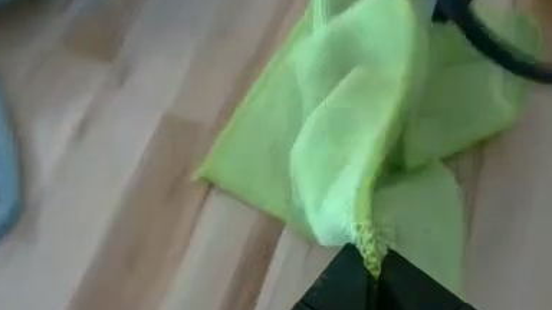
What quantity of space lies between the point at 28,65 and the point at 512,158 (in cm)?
28.7

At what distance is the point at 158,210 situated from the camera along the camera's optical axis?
25.3 centimetres

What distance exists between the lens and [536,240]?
23.0 cm

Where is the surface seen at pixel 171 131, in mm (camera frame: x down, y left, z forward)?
(-13, 57, 272)

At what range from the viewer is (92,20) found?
30.7 centimetres

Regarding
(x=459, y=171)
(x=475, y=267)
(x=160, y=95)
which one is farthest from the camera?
(x=160, y=95)

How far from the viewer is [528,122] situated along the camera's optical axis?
0.26 meters

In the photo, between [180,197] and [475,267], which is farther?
[180,197]

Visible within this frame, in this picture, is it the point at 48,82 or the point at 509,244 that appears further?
the point at 48,82

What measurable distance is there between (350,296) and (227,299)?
16.8 centimetres

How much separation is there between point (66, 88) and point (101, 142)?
0.141ft

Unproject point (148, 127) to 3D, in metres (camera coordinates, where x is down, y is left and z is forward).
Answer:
(-0.015, 0.070, 0.274)

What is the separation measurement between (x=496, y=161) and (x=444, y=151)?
36 mm

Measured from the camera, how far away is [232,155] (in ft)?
0.86

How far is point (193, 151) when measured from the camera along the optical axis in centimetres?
26.6

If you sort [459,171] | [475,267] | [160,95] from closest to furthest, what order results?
1. [475,267]
2. [459,171]
3. [160,95]

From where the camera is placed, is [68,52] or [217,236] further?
[68,52]

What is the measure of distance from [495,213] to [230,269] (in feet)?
0.47

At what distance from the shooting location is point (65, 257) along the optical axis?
0.25 metres

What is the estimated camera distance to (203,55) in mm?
291

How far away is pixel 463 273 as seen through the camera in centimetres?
22.4

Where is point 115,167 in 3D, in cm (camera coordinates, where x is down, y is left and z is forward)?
(0.7, 8.6, 26.5)

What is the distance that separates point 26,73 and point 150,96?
0.247ft
